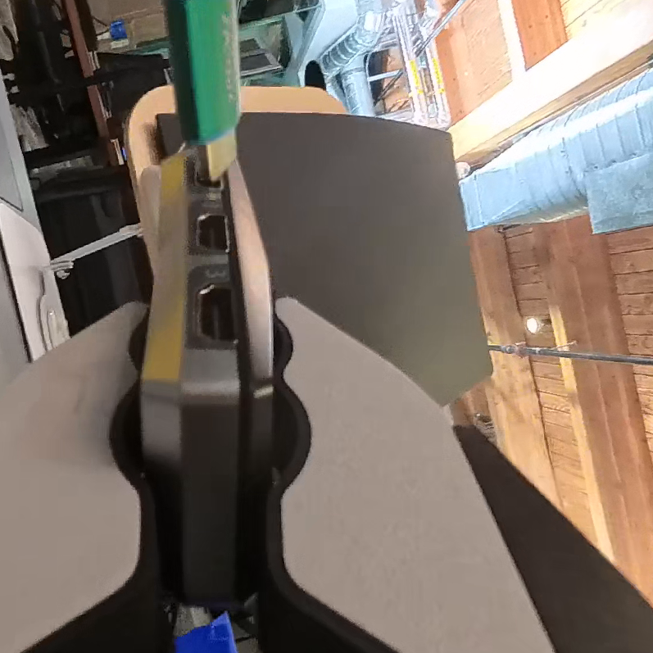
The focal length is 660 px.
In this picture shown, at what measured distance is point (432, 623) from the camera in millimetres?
69

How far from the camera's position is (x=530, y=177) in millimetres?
3526

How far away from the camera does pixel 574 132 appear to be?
3128mm

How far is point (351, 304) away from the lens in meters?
0.596

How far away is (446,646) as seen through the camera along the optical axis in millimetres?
67

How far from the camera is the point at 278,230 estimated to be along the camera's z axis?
1.765 ft

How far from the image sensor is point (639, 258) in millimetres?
4300

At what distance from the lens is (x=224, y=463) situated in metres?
0.083

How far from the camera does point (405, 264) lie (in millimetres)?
675
